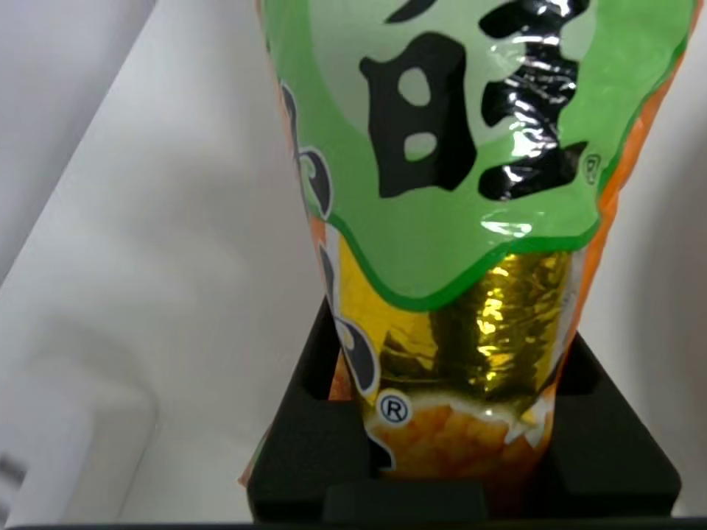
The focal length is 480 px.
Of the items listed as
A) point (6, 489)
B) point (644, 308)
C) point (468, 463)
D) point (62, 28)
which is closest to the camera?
point (468, 463)

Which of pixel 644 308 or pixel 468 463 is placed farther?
pixel 644 308

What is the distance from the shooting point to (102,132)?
0.22m

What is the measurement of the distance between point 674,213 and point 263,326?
0.497 ft

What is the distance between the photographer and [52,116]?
21.4cm

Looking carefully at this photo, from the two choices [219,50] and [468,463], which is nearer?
[468,463]

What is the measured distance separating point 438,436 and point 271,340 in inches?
5.00

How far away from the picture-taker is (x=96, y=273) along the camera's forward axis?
0.687 feet

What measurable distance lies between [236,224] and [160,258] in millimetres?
36

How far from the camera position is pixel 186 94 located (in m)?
0.21

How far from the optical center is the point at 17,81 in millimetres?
199

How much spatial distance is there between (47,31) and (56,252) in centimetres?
8.9

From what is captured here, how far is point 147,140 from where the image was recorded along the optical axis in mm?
211

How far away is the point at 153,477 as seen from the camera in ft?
0.62

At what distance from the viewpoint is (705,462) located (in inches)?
5.39

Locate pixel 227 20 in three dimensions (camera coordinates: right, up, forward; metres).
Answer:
(-0.053, 0.104, 0.208)

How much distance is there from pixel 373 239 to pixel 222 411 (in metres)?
0.15

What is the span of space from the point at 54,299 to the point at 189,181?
0.08 m

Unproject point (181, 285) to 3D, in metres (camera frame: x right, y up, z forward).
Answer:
(-0.068, -0.009, 0.198)

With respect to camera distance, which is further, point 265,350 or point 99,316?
point 99,316

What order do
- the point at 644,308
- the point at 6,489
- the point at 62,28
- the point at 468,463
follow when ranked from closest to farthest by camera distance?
the point at 468,463 → the point at 644,308 → the point at 6,489 → the point at 62,28

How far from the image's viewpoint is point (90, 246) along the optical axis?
0.695ft

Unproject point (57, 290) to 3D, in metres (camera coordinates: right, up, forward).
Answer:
(-0.125, -0.011, 0.213)
